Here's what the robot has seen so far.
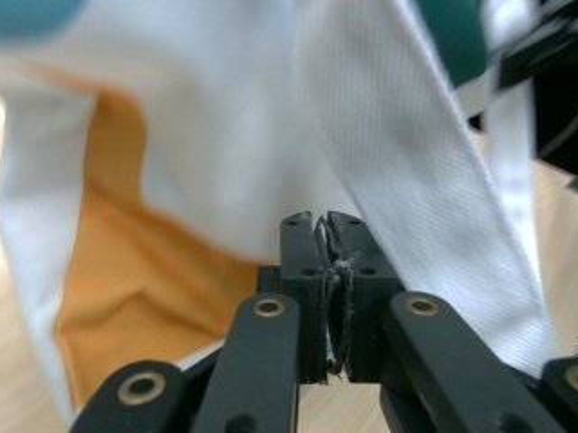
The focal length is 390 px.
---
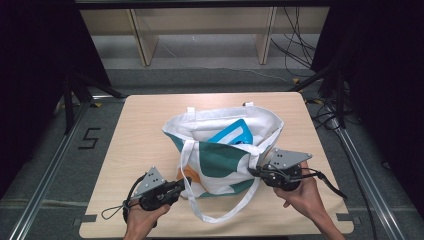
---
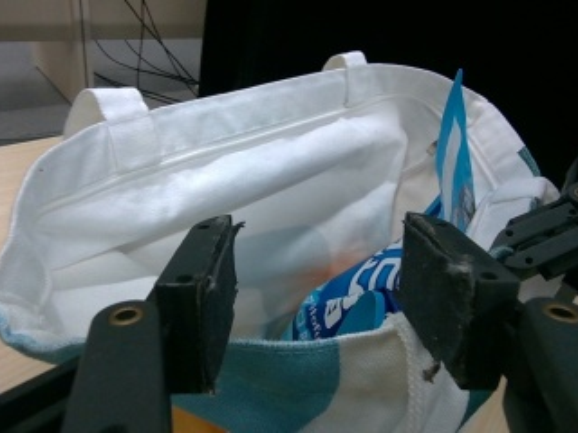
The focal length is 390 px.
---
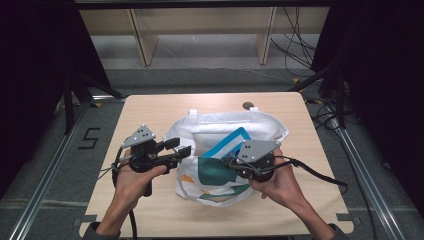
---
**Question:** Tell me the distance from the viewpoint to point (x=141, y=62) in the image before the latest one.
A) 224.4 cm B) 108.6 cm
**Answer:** A

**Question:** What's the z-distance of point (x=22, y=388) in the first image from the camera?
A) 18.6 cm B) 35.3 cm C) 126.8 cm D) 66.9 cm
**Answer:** A

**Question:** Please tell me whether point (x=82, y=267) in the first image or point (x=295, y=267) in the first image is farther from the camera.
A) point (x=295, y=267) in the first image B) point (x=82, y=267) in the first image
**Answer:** B

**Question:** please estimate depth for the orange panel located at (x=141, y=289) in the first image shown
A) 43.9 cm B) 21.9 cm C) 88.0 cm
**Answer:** B

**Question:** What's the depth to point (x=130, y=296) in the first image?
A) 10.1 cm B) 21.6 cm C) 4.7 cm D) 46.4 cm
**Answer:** B

